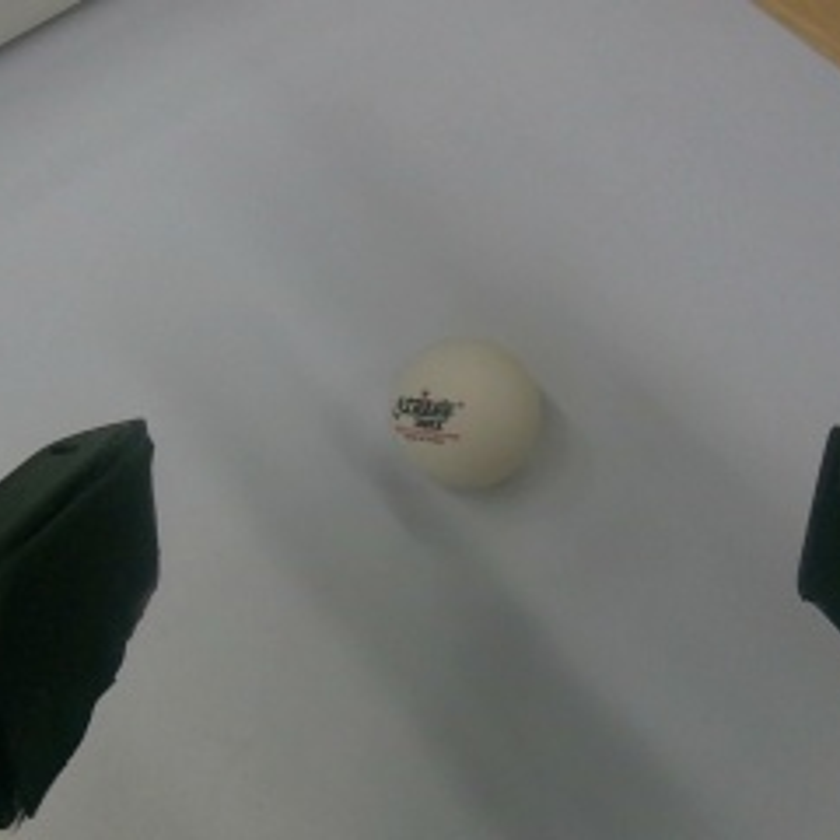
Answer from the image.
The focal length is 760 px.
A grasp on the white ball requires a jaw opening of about forty millimetres.
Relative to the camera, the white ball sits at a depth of one hundred eighty-four millimetres.
